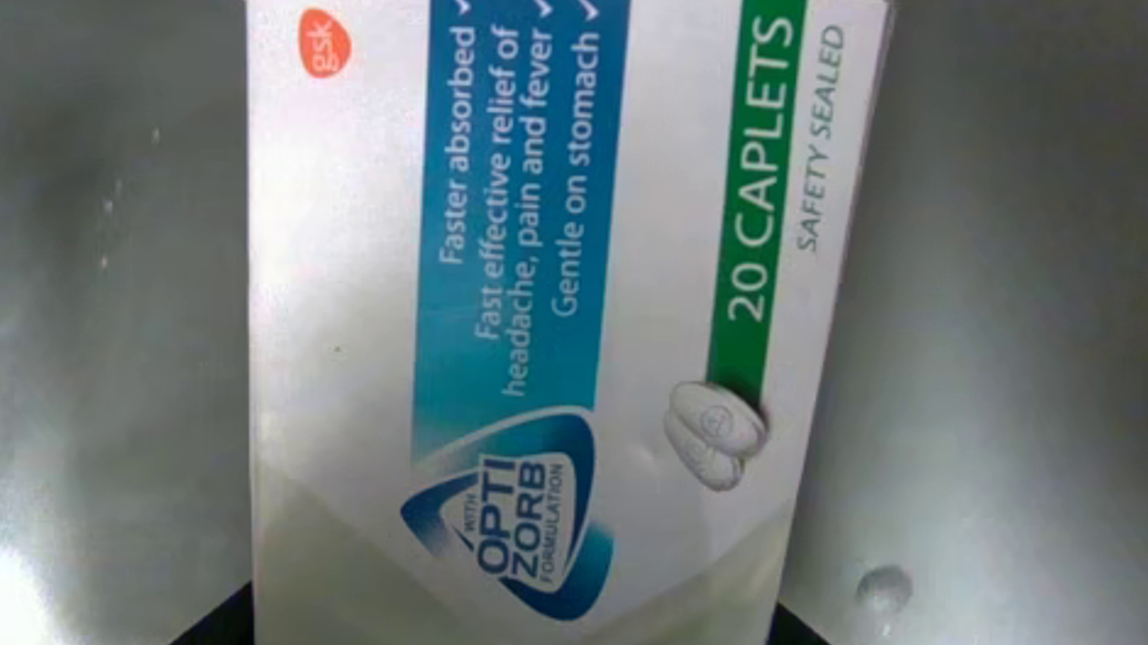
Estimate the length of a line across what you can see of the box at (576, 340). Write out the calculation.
Physical size ≈ 5.0 cm
Edges: (252, 340), (826, 340)
Size in pixels = 826 - 252 = 574 px
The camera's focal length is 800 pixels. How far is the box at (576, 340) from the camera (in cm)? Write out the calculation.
Depth = focal length × physical size / size in pixels = 800 × 5.0 / 574 = 7.0 cm
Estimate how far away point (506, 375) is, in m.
0.07
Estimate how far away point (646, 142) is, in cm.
6.5
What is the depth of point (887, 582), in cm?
10.2
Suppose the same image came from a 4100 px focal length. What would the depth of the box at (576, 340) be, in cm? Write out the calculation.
Depth = focal length × physical size / size in pixels = 4100 × 5.0 / 574 = 35.7 cm
